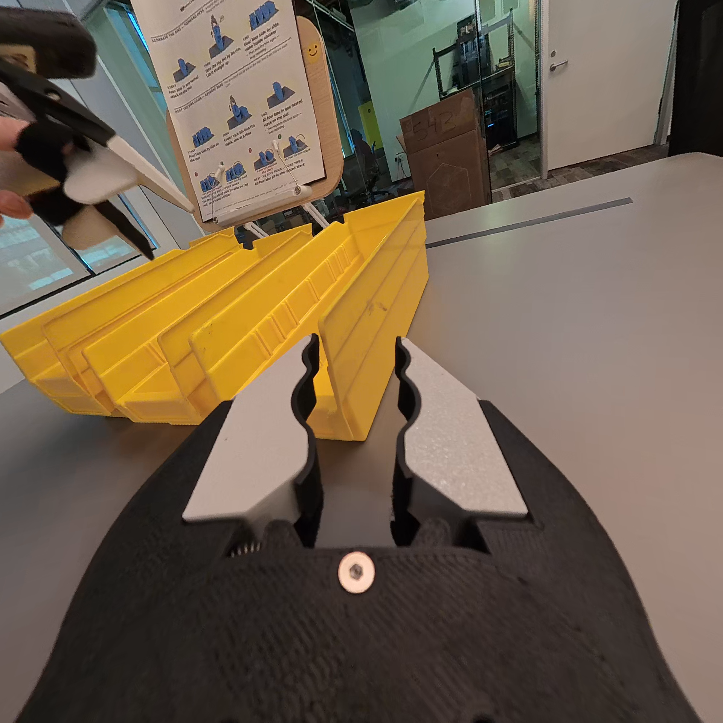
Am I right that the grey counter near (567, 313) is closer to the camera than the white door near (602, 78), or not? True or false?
true
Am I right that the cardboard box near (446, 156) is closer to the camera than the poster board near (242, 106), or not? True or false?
false
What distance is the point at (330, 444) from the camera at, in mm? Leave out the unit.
224
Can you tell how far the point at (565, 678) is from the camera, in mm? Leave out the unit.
40
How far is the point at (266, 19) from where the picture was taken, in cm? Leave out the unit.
44.8
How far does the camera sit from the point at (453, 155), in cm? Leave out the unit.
235.8
